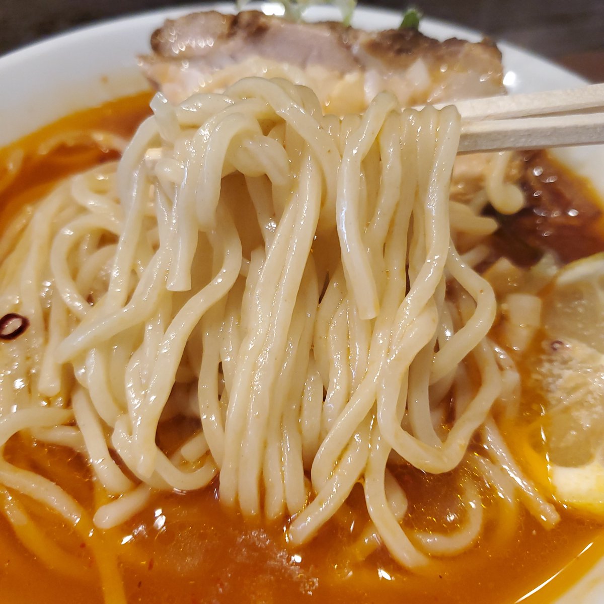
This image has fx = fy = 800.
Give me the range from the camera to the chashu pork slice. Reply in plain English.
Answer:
Looks like 0.222 m.
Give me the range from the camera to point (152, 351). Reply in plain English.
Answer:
Looks like 0.171 m.
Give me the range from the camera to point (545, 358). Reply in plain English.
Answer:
Looks like 0.197 m.
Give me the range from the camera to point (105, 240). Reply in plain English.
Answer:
Looks like 0.206 m.
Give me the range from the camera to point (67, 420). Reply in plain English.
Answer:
Looks like 0.182 m.
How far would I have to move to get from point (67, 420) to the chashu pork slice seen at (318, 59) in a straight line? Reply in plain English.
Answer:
About 0.117 m.
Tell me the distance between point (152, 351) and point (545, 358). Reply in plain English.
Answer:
Approximately 0.096 m.
